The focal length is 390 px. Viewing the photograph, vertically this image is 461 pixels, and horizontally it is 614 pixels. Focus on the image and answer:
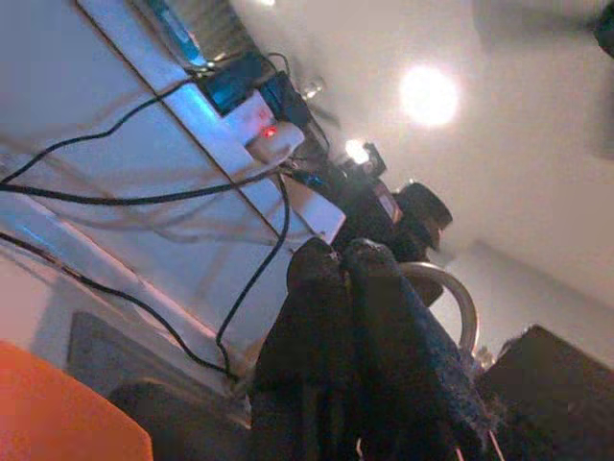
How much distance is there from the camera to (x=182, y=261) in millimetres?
480

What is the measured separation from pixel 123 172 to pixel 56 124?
0.07 m

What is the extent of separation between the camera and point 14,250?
0.37m

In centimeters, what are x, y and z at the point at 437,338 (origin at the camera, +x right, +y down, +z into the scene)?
(2.1, 1.7, 6.4)

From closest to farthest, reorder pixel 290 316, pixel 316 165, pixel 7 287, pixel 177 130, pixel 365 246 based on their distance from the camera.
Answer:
1. pixel 290 316
2. pixel 365 246
3. pixel 7 287
4. pixel 177 130
5. pixel 316 165

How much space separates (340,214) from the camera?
49.2cm

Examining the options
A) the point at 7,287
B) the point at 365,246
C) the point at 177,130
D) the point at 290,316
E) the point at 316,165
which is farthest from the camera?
the point at 316,165

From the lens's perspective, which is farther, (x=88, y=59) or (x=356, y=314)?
(x=88, y=59)

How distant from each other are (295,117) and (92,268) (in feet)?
0.99

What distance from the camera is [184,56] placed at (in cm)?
35.9

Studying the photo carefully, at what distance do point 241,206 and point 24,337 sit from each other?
0.812ft

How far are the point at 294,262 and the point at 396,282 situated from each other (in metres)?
0.03

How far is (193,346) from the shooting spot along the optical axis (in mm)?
521

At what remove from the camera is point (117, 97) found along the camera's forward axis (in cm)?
36.6

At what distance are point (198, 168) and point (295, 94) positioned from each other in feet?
0.56

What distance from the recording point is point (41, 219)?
1.269ft

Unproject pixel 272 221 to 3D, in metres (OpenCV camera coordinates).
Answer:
(-0.047, -0.020, 0.495)

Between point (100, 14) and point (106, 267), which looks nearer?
point (100, 14)

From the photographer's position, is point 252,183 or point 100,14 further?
point 252,183

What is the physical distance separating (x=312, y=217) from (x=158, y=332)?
241mm

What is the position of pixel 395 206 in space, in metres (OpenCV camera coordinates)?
(0.155, -0.055, 0.704)

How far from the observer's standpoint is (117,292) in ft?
1.47

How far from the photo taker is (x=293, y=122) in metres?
0.50
